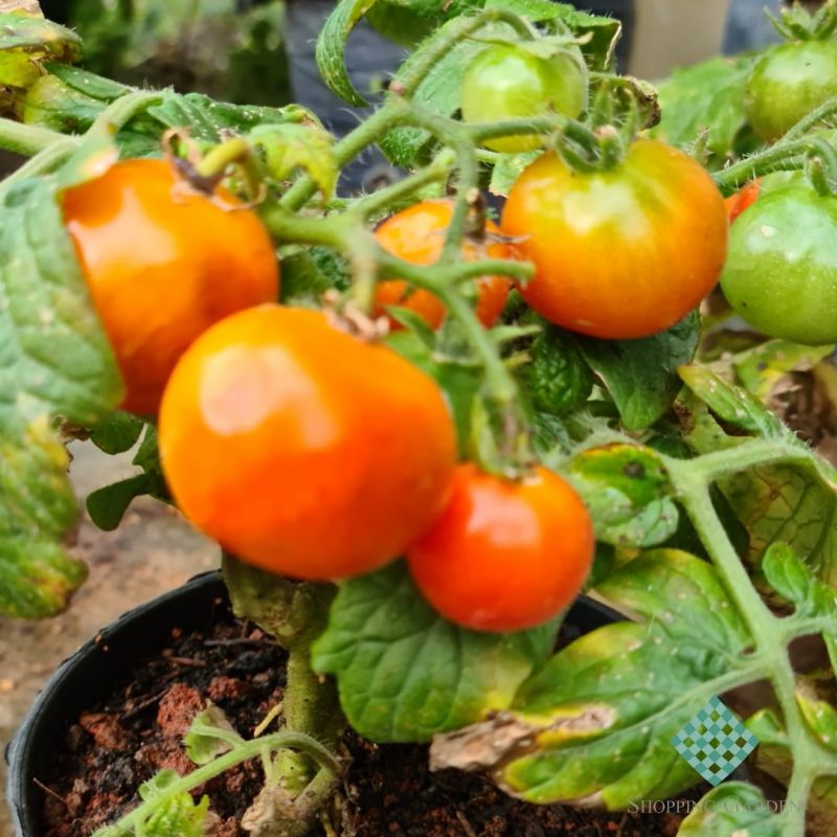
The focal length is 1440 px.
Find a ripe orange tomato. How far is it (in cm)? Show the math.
Pixel: (306, 444)
Edges: (170, 383), (444, 506)
Span in the image = sqrt((444 - 170)**2 + (506 - 383)**2) = 300 px
Actual span ~ 3.6 cm
Depth = focal length * actual span / span in the image = 1440 * 3.6 / 300 = 17.3 cm
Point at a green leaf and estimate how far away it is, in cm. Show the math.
Pixel: (616, 696)
Edges: (506, 790), (729, 598)
Span in the image = sqrt((729 - 506)**2 + (790 - 598)**2) = 294 px
Actual span ~ 4.4 cm
Depth = focal length * actual span / span in the image = 1440 * 4.4 / 294 = 21.6 cm
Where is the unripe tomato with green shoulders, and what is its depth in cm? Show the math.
Pixel: (618, 240)
Edges: (516, 246), (727, 233)
Span in the image = sqrt((727 - 516)**2 + (246 - 233)**2) = 211 px
Actual span ~ 3.3 cm
Depth = focal length * actual span / span in the image = 1440 * 3.3 / 211 = 22.5 cm
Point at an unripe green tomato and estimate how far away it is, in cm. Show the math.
Pixel: (522, 90)
Edges: (461, 100), (586, 80)
Span in the image = sqrt((586 - 461)**2 + (100 - 80)**2) = 127 px
Actual span ~ 2.3 cm
Depth = focal length * actual span / span in the image = 1440 * 2.3 / 127 = 26.1 cm
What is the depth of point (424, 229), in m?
0.219
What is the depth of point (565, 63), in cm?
25.9
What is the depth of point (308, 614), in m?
0.252
